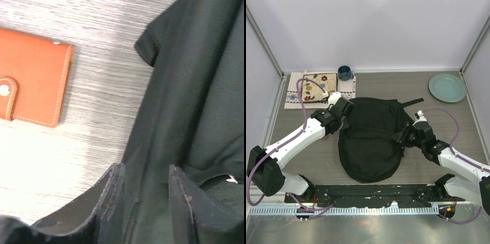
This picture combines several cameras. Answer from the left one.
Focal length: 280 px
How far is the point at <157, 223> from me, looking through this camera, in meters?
Around 0.206 meters.
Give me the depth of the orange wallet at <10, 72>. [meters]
Somewhere near 0.269 meters.
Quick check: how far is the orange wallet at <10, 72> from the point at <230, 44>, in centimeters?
Estimated: 19.6 centimeters.
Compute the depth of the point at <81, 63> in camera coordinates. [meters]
0.278 meters or so.
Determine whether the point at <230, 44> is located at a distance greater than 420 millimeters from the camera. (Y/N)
N
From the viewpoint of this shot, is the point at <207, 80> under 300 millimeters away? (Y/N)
Y
